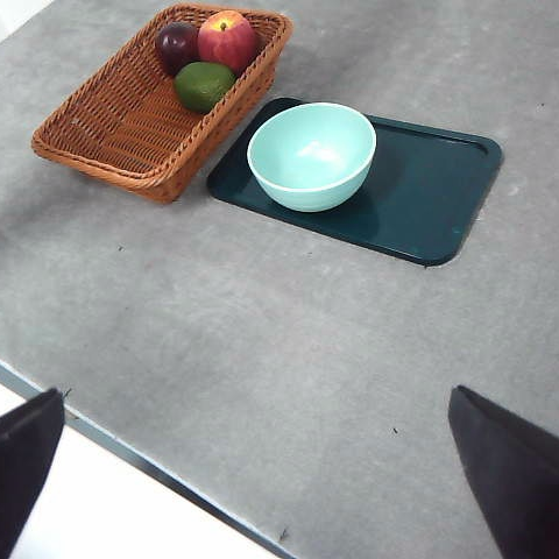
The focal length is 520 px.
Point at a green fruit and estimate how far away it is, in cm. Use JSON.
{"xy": [202, 82], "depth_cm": 58.2}
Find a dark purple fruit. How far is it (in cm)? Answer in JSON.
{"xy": [178, 37], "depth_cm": 62.2}
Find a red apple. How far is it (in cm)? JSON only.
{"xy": [227, 37], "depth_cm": 59.4}
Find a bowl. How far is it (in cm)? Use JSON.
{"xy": [310, 154], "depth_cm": 54.0}
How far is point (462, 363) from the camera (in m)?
0.402
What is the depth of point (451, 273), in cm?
45.0
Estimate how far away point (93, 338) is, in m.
0.482
